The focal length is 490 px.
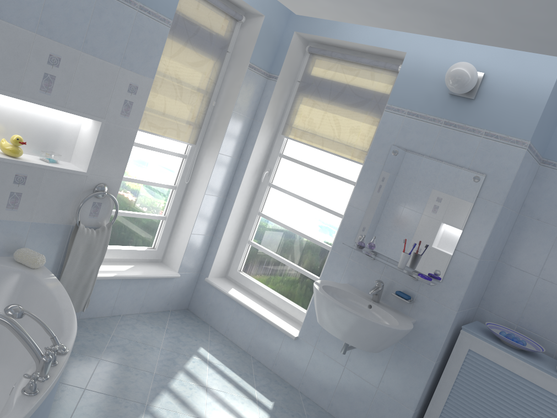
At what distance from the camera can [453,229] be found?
2.90m

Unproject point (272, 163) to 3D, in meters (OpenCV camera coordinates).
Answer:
(-0.05, -0.37, 3.98)

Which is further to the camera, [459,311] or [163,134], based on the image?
[163,134]

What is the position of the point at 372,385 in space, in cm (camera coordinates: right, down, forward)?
(60, 112, 310)

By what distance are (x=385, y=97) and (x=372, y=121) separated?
0.19 m

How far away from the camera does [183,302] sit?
4044mm

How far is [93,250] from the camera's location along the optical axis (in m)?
3.09

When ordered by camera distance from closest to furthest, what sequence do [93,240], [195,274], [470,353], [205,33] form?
1. [470,353]
2. [93,240]
3. [205,33]
4. [195,274]

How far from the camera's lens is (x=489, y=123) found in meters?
2.85

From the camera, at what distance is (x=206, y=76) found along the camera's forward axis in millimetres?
3603

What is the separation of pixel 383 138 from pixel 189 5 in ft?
5.15

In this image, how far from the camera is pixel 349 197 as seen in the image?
11.7 ft

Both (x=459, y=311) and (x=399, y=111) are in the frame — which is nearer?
(x=459, y=311)

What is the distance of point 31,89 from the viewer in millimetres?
2536

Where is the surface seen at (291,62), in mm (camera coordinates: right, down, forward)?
(100, -1149, 3839)

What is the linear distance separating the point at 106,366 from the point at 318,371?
138cm

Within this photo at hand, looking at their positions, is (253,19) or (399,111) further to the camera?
(253,19)

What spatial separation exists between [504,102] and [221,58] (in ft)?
6.51

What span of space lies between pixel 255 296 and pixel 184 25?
2.11m

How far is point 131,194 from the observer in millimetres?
3512

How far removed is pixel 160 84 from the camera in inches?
131

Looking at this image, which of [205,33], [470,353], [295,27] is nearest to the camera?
[470,353]

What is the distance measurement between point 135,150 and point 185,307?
143cm
